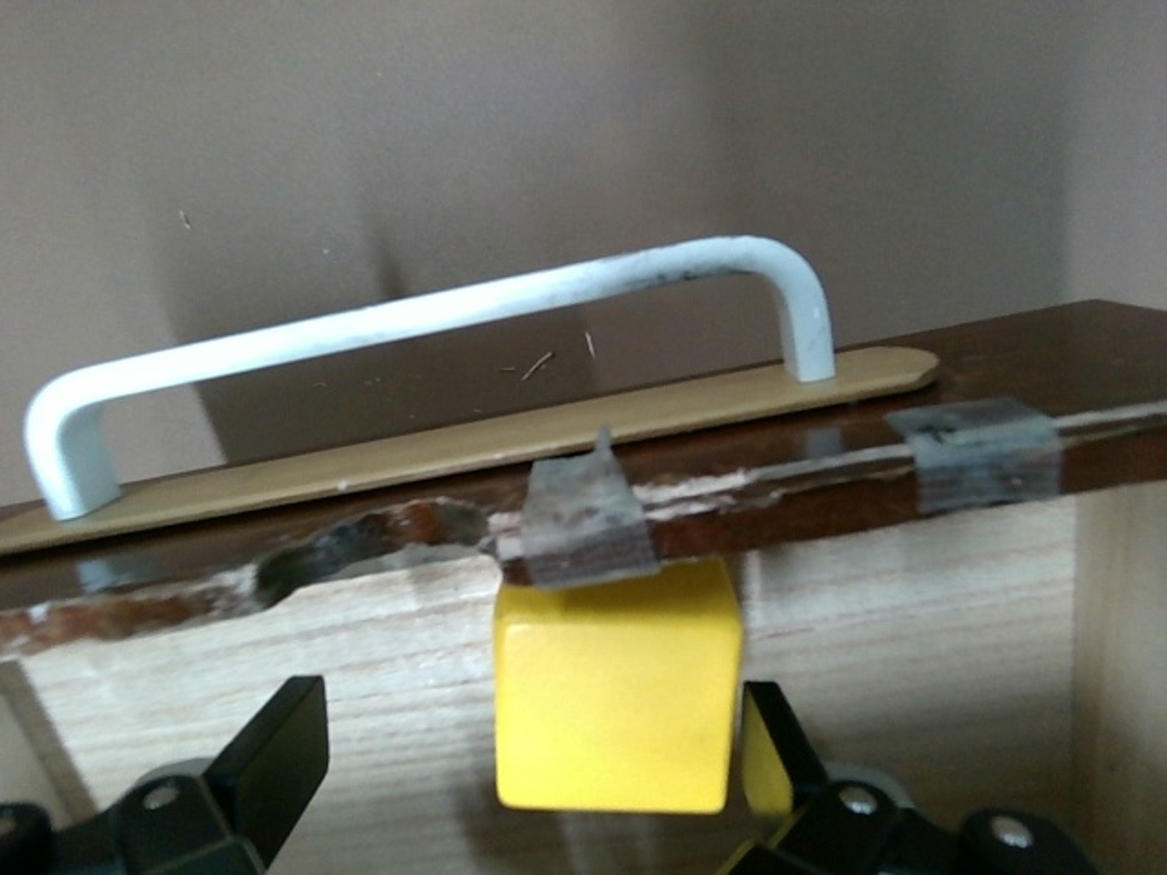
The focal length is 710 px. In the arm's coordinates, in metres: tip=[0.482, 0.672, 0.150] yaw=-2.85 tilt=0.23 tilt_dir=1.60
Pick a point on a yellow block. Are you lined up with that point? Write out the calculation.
Yellow block: at (613, 673)
Going straight down, the gripper lands at: (541, 697)
Offset right in the picture ~ 0.018 m
Offset up in the picture ~ 0.024 m
Picture right, in the arm's axes = (cos(yaw), sin(yaw)) = (cos(-2.85), sin(-2.85)) = (-0.958, -0.287)
Picture up, in the arm's axes = (-sin(yaw), cos(yaw)) = (0.287, -0.958)
Move = offset right * picture right + offset up * picture up = 0.018 * (-0.958, -0.287) + 0.024 * (0.287, -0.958) = (-0.010, -0.028) m
New position = tip + move = (0.482, 0.672) + (-0.010, -0.028) = (0.472, 0.644) m
Length of the move = sqrt((-0.010)**2 + (-0.028)**2) = 0.030 m
Lined up (within 0.02 m)? 0.030 >= 0.02, so no
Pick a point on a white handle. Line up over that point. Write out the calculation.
White handle: at (70, 460)
Going straight down, the gripper lands at: (541, 697)
Offset right in the picture ~ -0.097 m
Offset up in the picture ~ 0.058 m
Picture right, in the arm's axes = (cos(yaw), sin(yaw)) = (cos(-2.85), sin(-2.85)) = (-0.958, -0.287)
Picture up, in the arm's axes = (-sin(yaw), cos(yaw)) = (0.287, -0.958)
Move = offset right * picture right + offset up * picture up = -0.097 * (-0.958, -0.287) + 0.058 * (0.287, -0.958) = (0.110, -0.028) m
New position = tip + move = (0.482, 0.672) + (0.110, -0.028) = (0.592, 0.644) m
Length of the move = sqrt(0.110**2 + (-0.028)**2) = 0.114 m
Lined up before moving (within 0.02 m)? 0.114 >= 0.02, so no
